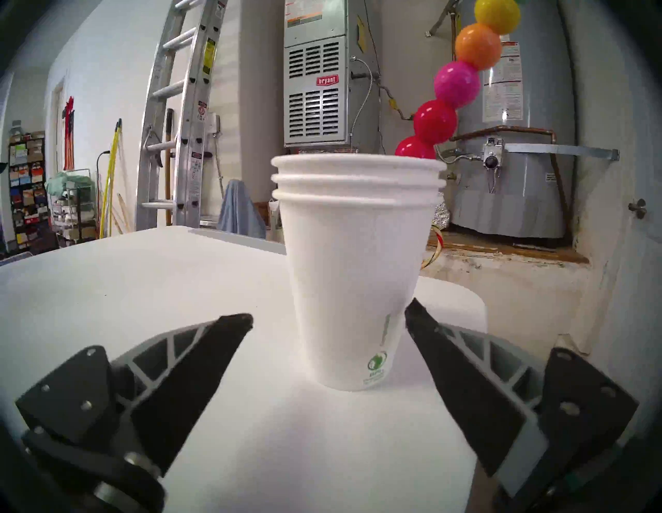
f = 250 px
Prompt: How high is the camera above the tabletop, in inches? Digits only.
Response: 4.7

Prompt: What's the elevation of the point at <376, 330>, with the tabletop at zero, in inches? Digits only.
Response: 1.7

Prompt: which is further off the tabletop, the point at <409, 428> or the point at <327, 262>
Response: point at <327, 262>

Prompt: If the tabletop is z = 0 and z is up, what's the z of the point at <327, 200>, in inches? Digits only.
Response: 4.2

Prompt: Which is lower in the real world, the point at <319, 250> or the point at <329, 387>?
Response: point at <329, 387>

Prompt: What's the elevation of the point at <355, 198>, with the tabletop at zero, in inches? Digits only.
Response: 4.3

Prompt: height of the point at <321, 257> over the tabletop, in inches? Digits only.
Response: 3.2

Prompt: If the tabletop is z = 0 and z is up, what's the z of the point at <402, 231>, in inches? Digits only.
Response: 3.7

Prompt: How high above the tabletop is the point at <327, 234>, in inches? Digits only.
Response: 3.6

